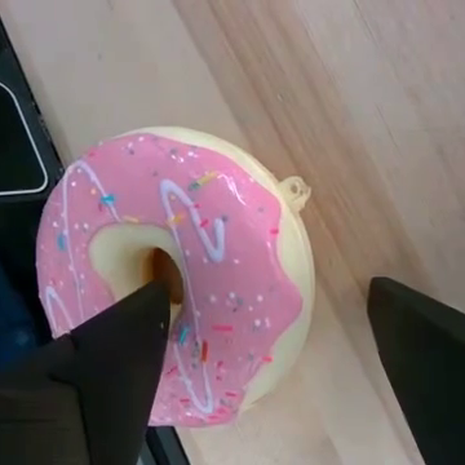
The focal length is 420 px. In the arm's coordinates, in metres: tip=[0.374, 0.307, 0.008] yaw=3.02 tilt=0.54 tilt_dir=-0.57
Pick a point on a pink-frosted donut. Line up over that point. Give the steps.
Pink-frosted donut: pixel (178, 310)
Spot straight below the gripper: (282, 301)
Offset right in the image ≈ -0.022 m
Offset up in the image ≈ -0.002 m
Image right, in the arm's axes = (cos(yaw), sin(yaw)) = (cos(3.02), sin(3.02)) = (-0.993, 0.121)
Image up, in the arm's axes = (-sin(yaw), cos(yaw)) = (-0.121, -0.993)
Move = offset right × image right + offset up × image up = -0.022 × (-0.993, 0.121) + (-0.002) × (-0.121, -0.993) = (0.022, -0.001) m
New position = tip + move = (0.374, 0.307) + (0.022, -0.001) = (0.396, 0.306) m
Length of the move = √(0.022² + (-0.001)²) = 0.022 m
Lined up already (within 0.02 m)? 0.022 ≥ 0.02, so no
